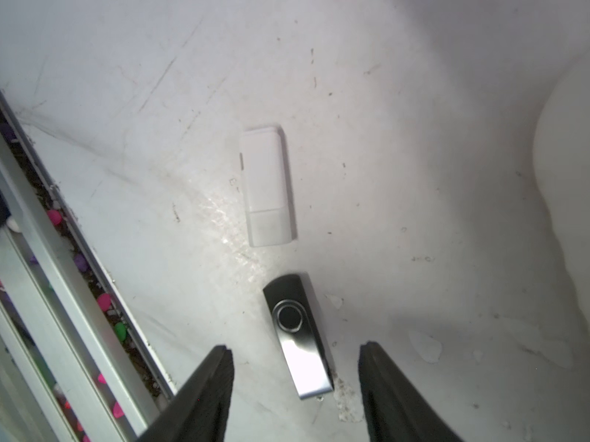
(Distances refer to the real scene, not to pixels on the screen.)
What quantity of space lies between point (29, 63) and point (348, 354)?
0.732ft

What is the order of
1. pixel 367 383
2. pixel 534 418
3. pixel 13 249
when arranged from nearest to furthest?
pixel 367 383
pixel 534 418
pixel 13 249

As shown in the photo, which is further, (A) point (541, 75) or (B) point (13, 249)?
(B) point (13, 249)

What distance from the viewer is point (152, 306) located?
0.13m

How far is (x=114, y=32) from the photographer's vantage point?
12.6cm

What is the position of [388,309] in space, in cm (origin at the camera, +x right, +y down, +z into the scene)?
(4.4, 3.9, 11.8)

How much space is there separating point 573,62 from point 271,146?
0.13 metres

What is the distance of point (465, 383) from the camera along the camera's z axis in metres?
0.12

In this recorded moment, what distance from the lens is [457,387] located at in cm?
11.6

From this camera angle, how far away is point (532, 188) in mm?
106

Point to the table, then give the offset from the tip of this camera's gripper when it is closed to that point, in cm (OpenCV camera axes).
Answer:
(441,229), offset (6.6, -4.6, 1.6)

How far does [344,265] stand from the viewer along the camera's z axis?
11.9cm

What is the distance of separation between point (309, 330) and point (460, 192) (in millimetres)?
89

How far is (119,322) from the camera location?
0.526ft

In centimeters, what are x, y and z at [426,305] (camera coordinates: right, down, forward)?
(6.1, 3.6, 11.5)

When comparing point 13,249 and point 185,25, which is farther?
point 13,249

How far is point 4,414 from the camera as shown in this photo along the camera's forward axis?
0.487 ft

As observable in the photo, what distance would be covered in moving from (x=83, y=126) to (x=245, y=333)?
13.5 centimetres
